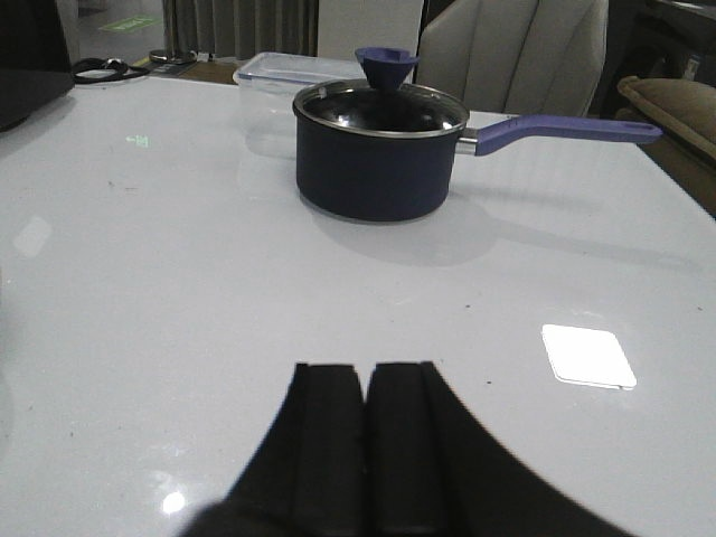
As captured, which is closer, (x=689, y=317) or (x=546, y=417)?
(x=546, y=417)

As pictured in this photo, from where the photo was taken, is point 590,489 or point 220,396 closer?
point 590,489

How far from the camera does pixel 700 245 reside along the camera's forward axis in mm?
550

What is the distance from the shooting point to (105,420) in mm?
304

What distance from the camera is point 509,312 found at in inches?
16.67

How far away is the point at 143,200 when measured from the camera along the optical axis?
524 millimetres

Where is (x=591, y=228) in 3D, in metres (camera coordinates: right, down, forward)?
(0.240, -0.027, 0.560)

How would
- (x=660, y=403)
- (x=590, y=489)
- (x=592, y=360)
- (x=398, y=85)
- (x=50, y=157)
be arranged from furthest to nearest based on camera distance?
(x=50, y=157), (x=398, y=85), (x=592, y=360), (x=660, y=403), (x=590, y=489)

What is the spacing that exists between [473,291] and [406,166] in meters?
0.131

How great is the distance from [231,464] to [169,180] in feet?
1.179

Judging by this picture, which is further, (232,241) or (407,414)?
(232,241)

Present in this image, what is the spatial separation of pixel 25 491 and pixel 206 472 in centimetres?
8.4

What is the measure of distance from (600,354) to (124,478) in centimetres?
31.1

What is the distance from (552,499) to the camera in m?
0.075

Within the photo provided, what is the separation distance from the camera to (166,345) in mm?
358

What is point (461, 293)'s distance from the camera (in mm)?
440

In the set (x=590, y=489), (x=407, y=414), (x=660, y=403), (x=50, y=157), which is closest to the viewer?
(x=407, y=414)

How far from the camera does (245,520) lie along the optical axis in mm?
71

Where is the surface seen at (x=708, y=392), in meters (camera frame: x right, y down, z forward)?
(0.234, 0.090, 0.366)

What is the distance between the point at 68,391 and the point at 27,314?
85mm

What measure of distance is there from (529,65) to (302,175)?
124.8 cm

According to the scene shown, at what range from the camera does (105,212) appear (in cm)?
49.9

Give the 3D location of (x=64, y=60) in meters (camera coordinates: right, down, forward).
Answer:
(-0.368, -0.247, 0.705)
